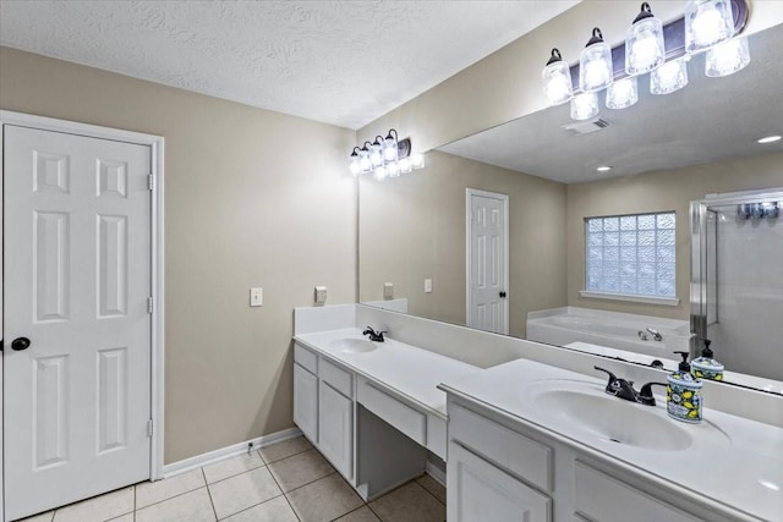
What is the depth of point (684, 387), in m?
1.088
